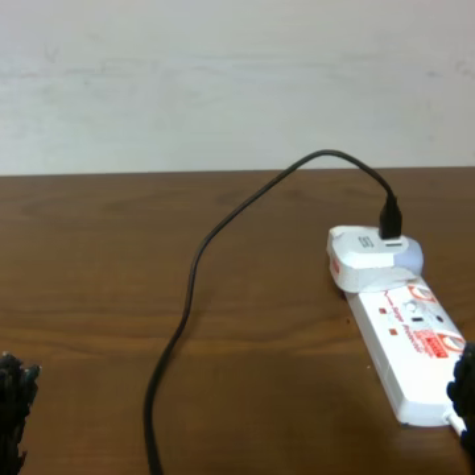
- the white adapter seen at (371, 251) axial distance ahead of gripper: 9 inches
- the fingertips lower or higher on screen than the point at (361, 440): Higher
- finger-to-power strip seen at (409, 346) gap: 9 inches
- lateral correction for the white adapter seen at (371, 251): Right
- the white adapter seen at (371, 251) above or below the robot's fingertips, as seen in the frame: Above
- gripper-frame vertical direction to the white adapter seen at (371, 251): Down
